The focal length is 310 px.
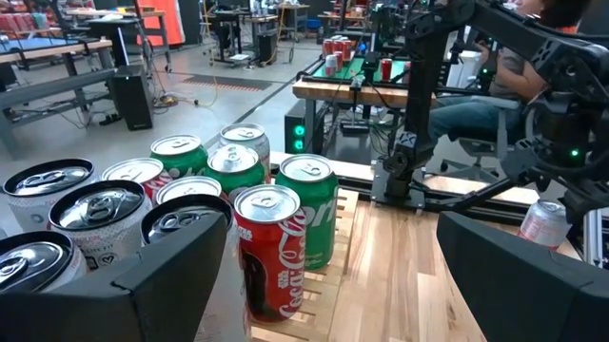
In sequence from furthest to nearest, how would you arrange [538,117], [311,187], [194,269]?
[538,117] > [311,187] > [194,269]

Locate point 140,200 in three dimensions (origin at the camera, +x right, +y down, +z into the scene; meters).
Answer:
(-0.109, 0.018, 0.202)

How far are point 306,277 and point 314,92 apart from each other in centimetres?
150.3

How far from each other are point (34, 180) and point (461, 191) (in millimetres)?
828

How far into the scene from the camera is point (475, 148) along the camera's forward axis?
6.265 feet

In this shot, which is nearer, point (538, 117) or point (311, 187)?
point (311, 187)

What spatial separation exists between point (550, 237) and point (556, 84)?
27.0 cm

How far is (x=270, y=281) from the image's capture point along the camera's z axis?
0.256 metres

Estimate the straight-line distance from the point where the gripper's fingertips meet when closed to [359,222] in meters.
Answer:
0.602

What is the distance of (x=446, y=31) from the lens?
544 millimetres

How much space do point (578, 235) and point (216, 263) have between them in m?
0.836

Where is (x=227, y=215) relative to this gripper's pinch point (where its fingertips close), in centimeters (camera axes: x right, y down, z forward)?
(-5.8, 0.6, 7.8)

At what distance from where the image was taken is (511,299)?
7.4 centimetres

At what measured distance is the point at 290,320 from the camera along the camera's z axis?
0.299 metres

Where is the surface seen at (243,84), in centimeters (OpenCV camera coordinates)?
(-97.4, -138.0, 473.9)

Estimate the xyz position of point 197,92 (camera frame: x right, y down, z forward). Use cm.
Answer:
(-153.1, -114.0, 431.9)

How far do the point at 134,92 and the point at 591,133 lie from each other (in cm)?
359.4

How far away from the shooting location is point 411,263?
590mm

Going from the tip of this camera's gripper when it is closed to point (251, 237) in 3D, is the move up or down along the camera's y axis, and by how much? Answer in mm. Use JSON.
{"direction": "down", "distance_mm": 30}

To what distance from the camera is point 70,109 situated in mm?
3346

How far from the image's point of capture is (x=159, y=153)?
13.09 inches

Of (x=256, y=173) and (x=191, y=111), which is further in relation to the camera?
(x=191, y=111)

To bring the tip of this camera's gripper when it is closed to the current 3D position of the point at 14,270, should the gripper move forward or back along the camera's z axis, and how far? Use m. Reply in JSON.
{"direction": "forward", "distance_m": 0.038}

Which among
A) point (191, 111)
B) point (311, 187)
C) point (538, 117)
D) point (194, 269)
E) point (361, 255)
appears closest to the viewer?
point (194, 269)

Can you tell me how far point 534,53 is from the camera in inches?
17.50

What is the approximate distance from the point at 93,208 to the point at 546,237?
0.656 m

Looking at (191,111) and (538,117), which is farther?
(191,111)
